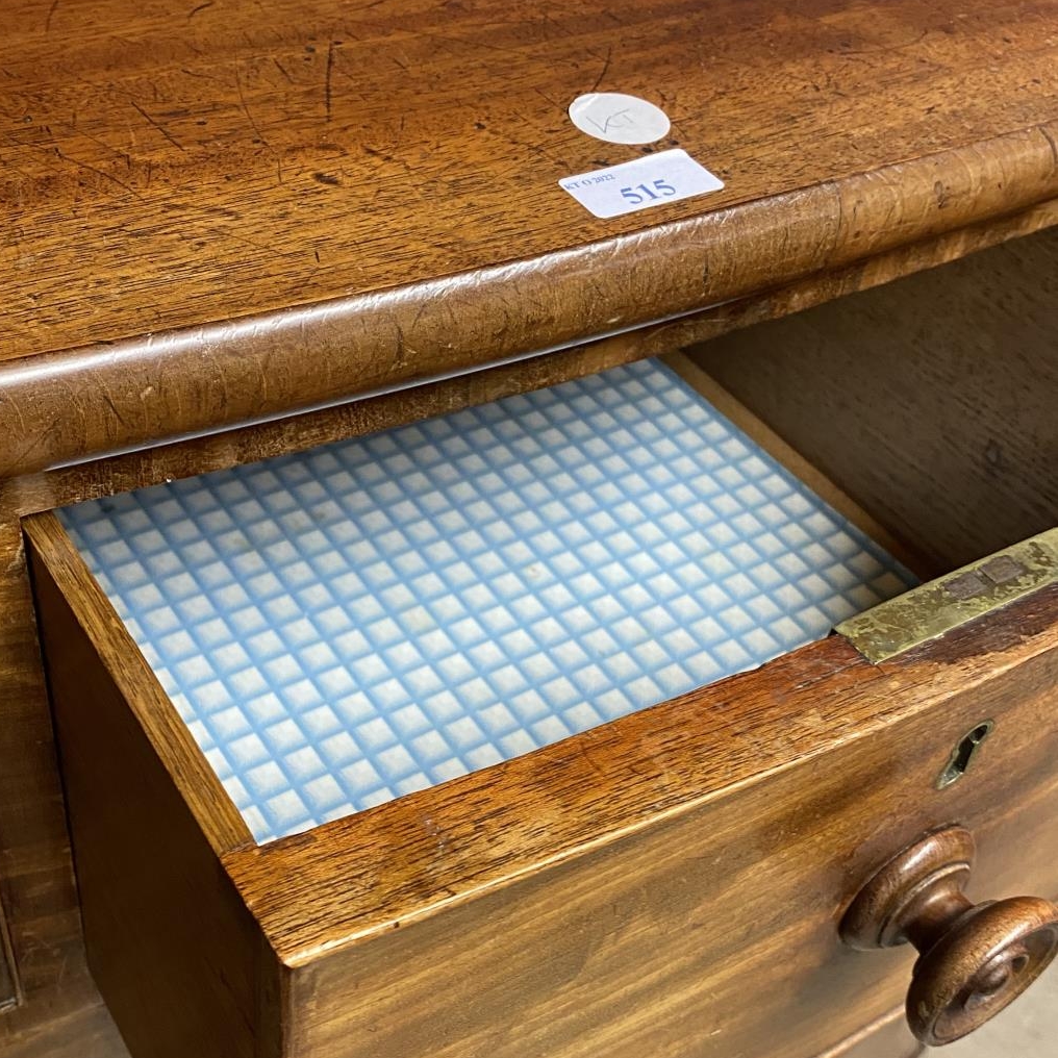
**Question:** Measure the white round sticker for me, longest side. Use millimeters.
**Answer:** Roughly 34 millimeters.

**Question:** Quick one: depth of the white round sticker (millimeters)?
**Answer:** Roughly 754 millimeters.

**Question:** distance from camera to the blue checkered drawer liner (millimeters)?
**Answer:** Roughly 804 millimeters.

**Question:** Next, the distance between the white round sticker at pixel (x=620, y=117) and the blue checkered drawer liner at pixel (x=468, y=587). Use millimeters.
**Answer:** Roughly 168 millimeters.

